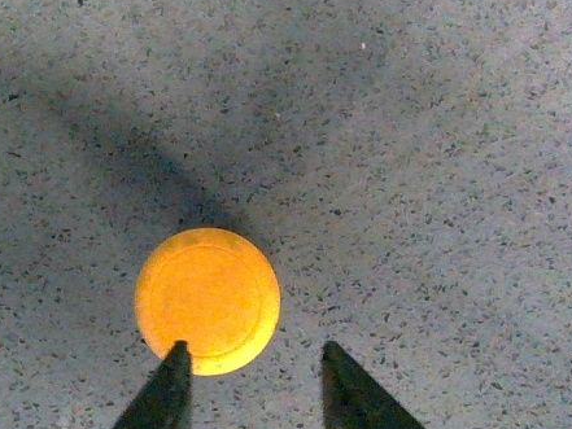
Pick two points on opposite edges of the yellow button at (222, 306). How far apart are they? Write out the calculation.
True size ~ 3.6 cm
Edge pixels: (143, 269), (273, 331)
Apparent size = sqrt((273 - 143)**2 + (331 - 269)**2) = 144 px
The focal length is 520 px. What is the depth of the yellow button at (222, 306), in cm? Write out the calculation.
Distance = focal length * true size / apparent size = 520 * 3.6 / 144 = 13.0 cm
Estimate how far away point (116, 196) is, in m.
0.206
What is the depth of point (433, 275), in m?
0.198
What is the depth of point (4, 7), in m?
0.214
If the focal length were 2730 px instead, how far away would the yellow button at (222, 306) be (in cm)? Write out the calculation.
Distance = focal length * true size / apparent size = 2730 * 3.6 / 144 = 68.2 cm
